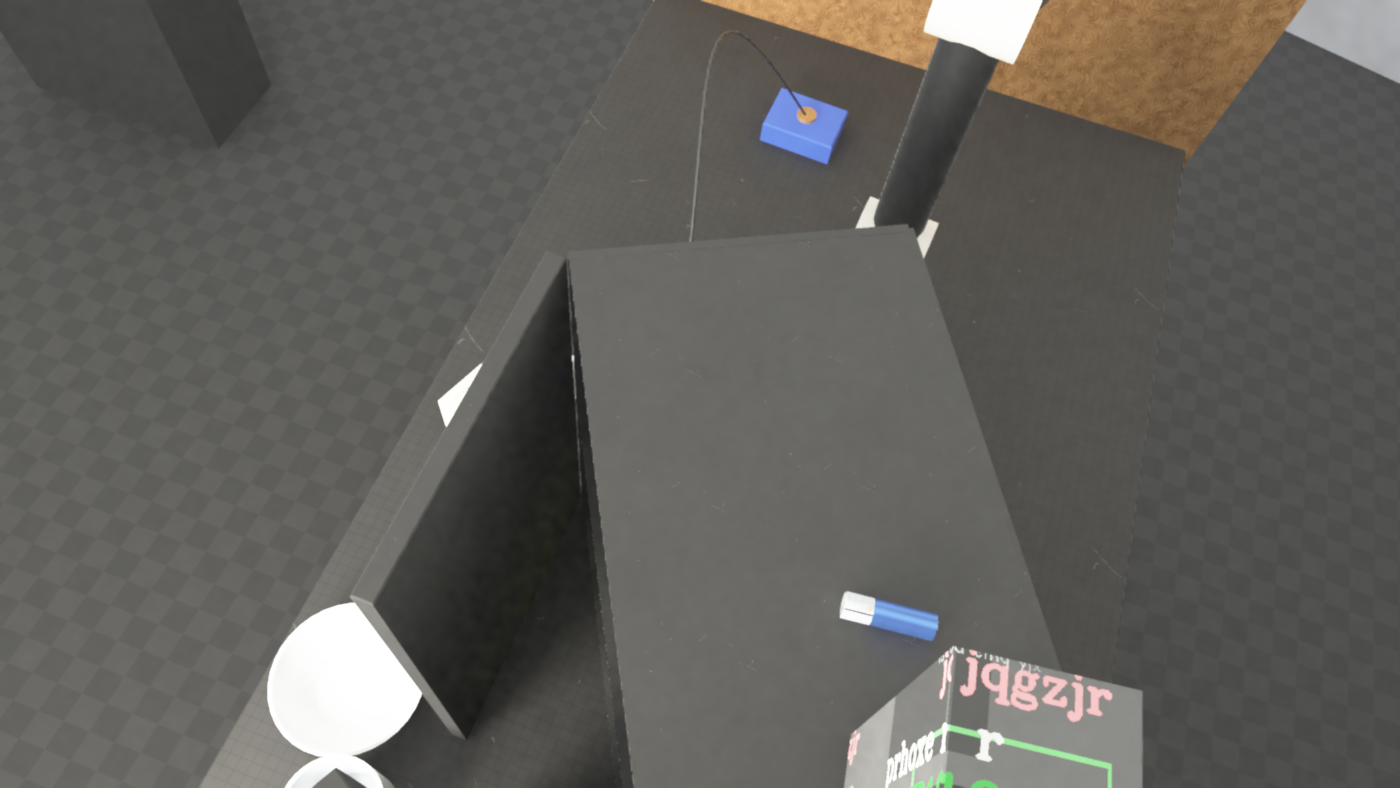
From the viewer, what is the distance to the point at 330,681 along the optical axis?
0.867m

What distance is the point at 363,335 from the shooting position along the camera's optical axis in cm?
204.0

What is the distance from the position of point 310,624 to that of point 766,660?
1.672 feet

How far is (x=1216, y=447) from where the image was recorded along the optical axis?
2076mm

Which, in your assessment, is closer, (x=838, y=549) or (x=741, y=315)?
(x=838, y=549)

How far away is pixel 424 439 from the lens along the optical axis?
992 mm

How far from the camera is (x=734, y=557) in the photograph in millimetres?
542

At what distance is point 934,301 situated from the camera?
2.093ft

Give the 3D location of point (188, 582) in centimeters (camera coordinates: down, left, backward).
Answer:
(33.8, 91.6, -176.3)

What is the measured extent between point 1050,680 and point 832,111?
98.2 centimetres

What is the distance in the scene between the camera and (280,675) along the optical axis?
2.756 feet

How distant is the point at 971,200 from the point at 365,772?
91.1 cm

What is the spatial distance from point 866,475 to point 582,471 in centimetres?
39.8

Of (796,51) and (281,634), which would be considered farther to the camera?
(281,634)

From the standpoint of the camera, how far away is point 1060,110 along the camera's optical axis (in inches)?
50.92

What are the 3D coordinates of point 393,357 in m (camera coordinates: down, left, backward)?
(-0.075, 0.629, -2.021)

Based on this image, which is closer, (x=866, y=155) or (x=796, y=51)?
(x=866, y=155)
